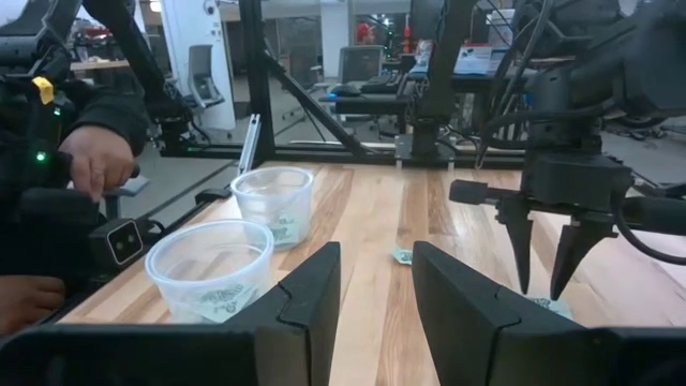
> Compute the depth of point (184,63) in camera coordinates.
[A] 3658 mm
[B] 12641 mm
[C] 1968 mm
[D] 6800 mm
A
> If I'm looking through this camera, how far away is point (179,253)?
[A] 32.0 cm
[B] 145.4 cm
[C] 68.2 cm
A
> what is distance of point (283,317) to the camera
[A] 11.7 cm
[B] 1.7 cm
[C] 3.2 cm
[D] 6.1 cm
D
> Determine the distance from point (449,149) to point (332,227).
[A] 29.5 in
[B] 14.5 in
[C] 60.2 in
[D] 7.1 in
B
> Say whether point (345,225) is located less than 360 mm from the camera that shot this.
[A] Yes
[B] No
B
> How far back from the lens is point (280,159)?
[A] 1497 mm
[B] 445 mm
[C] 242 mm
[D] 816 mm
D
